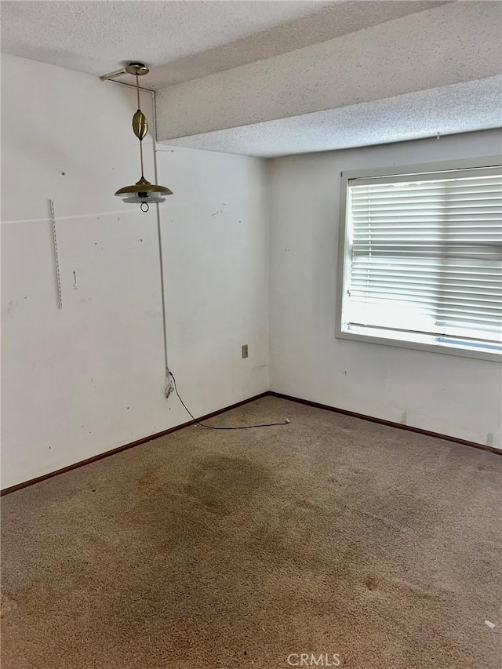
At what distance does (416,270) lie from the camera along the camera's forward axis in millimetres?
3436

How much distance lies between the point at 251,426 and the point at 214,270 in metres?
1.31

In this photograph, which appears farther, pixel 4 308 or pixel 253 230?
pixel 253 230

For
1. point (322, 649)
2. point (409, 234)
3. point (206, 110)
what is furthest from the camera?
point (409, 234)

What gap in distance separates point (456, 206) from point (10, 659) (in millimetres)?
3445

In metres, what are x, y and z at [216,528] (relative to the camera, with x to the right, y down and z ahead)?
(-0.18, 1.01, 2.38)

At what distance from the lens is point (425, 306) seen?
344 cm

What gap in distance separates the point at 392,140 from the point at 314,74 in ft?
3.77

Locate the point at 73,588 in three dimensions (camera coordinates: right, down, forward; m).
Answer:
(-0.77, 1.10, 1.98)

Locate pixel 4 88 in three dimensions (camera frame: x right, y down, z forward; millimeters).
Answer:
(-1331, -1329, 2477)

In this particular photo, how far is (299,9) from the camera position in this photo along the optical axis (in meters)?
1.95

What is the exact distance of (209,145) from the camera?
3.37 metres

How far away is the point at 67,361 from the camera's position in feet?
9.58

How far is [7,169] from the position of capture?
99.4 inches

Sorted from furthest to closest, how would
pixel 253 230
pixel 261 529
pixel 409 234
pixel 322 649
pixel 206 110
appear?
pixel 253 230 > pixel 409 234 > pixel 206 110 > pixel 261 529 > pixel 322 649

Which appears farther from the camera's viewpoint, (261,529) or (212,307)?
(212,307)

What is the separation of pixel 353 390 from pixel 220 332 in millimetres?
1239

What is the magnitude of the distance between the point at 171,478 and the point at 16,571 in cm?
100

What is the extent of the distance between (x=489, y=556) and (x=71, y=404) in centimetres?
250

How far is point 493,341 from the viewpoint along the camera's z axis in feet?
10.4

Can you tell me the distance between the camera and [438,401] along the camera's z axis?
11.3 feet

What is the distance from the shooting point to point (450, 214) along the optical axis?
127 inches

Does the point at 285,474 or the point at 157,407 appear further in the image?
the point at 157,407
